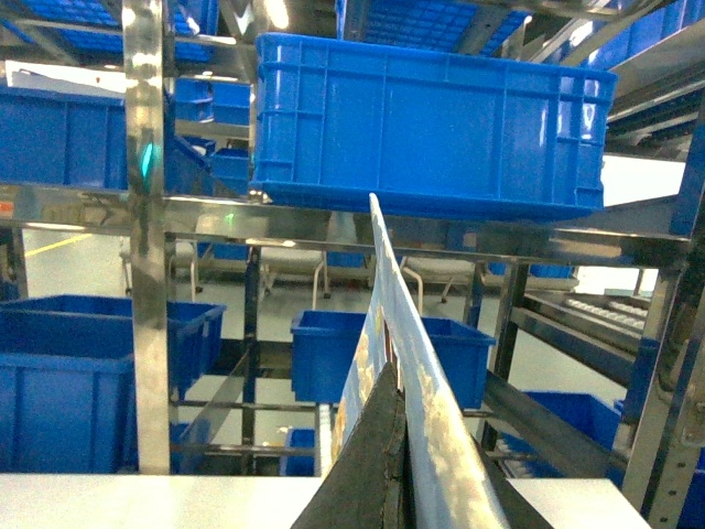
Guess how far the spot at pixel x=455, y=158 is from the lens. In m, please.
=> 0.499
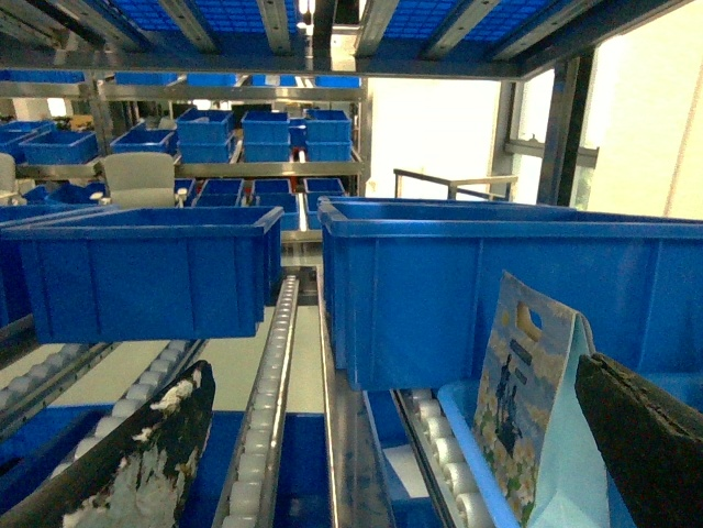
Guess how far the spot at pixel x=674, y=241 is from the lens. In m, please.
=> 0.444
